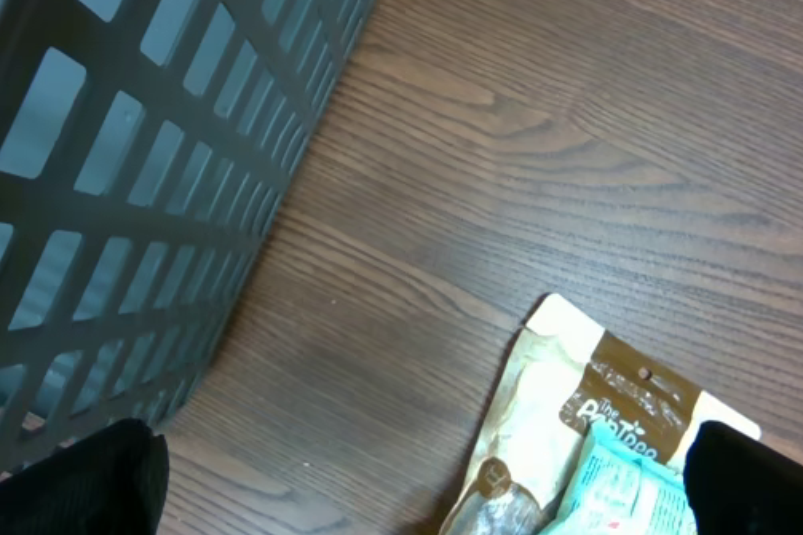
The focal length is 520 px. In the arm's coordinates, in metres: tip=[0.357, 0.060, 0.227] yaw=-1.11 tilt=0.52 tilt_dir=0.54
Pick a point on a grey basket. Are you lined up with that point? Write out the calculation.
Grey basket: pixel (141, 147)
Going straight down, the gripper lands at: (423, 344)
Error right in the picture ≈ -0.079 m
Error up in the picture ≈ 0.072 m
Picture right, in the arm's axes = (cos(yaw), sin(yaw)) = (cos(-1.11), sin(-1.11)) = (0.445, -0.896)
Picture up, in the arm's axes = (-sin(yaw), cos(yaw)) = (0.896, 0.445)
Move = error right * picture right + error up * picture up = -0.079 * (0.445, -0.896) + 0.072 * (0.896, 0.445) = (0.029, 0.103) m
New position = tip + move = (0.357, 0.060) + (0.029, 0.103) = (0.386, 0.163) m
Length of the move = sqrt(0.029^2 + 0.103^2) = 0.107 m
Lined up (within 0.02 m)? 0.107 >= 0.02, so no
